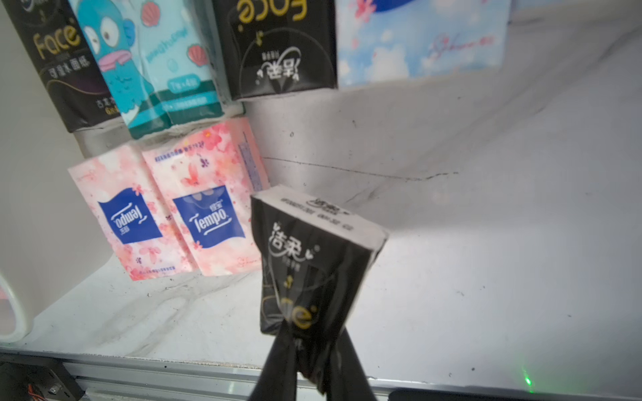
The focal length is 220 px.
Operator: Next, the distance between the spot at 574,265 and the spot at 372,21. Give it in centimetres. Answer in a sentence.
Robot: The real-world distance between the spot at 574,265 and the spot at 372,21 is approximately 14.4 cm.
Operator: camera to the spot at 211,352 distance pls
Give it in centimetres. Answer in a sentence.
Robot: Measured from the camera, the spot at 211,352 is 20.5 cm away.
Operator: Can you estimate how far the spot at 359,180 is from the spot at 211,352? Give it in centimetres. Answer in a sentence.
Robot: The distance separating the spot at 211,352 and the spot at 359,180 is roughly 20.1 cm.
